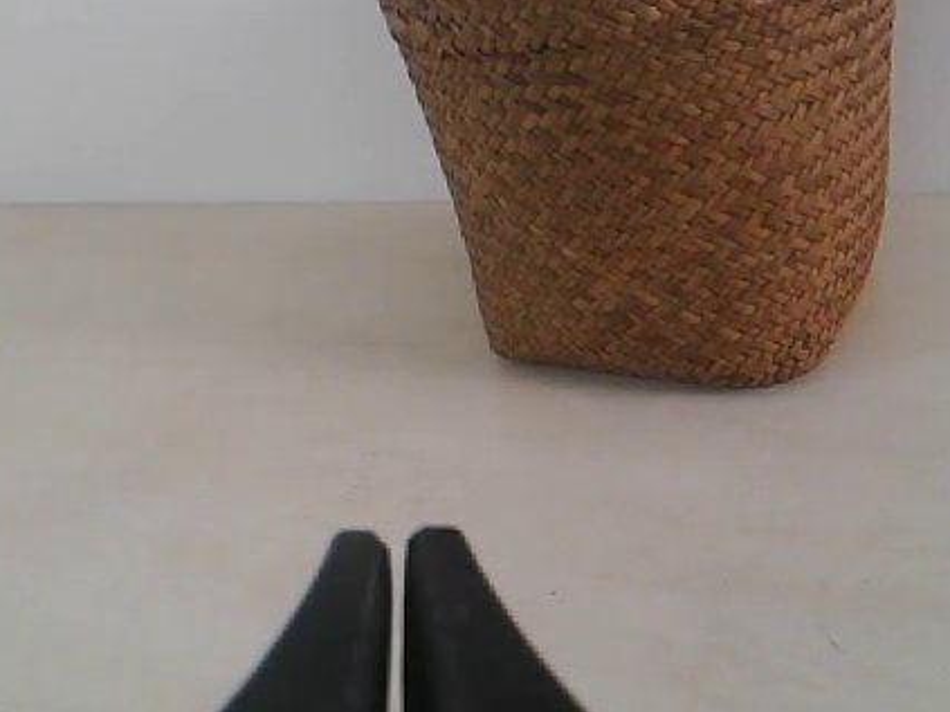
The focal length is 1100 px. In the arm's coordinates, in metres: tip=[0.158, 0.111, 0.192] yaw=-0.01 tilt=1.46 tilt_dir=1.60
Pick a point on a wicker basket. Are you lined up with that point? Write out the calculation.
Wicker basket: at (656, 113)
Going straight down, the gripper lands: below the image
Gap right in the image ~ 0.087 m
Gap up in the image ~ 0.330 m
Image right, in the arm's axes = (cos(yaw), sin(yaw)) = (cos(-0.01), sin(-0.01)) = (1.000, -0.010)
Image up, in the arm's axes = (-sin(yaw), cos(yaw)) = (0.010, 1.000)
Move = gap right * image right + gap up * image up = 0.087 * (1.000, -0.010) + 0.330 * (0.010, 1.000) = (0.090, 0.329) m
Target = tip + move = (0.158, 0.111) + (0.090, 0.329) = (0.248, 0.440) m
Distance to move = sqrt(0.090**2 + 0.329**2) = 0.341 m
Lined up (within 0.02 m)? 0.341 >= 0.02, so no
